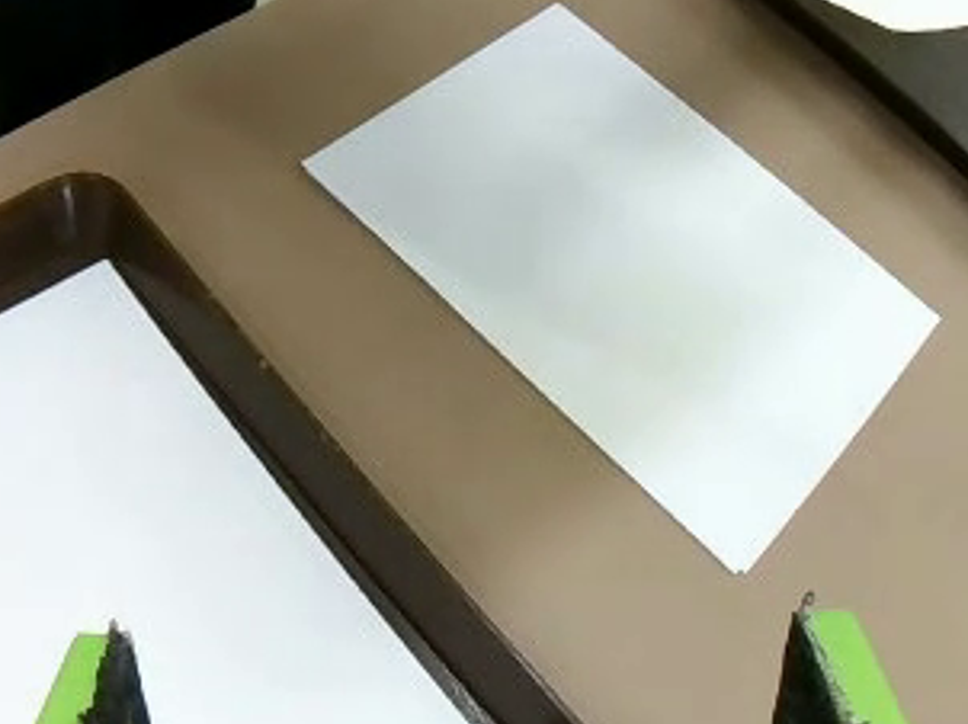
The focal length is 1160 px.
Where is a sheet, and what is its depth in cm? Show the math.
Position in the image: (668, 293)
Edge pixels: (443, 75), (842, 451)
Size in the image = √((842 - 443)² + (451 - 75)²) = 548 px
True size ≈ 29.7 cm
Depth = focal length × true size / size in the image = 1160 × 29.7 / 548 = 62.9 cm
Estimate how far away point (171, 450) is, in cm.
48.9
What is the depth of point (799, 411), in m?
0.56
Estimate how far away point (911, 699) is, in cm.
49.1
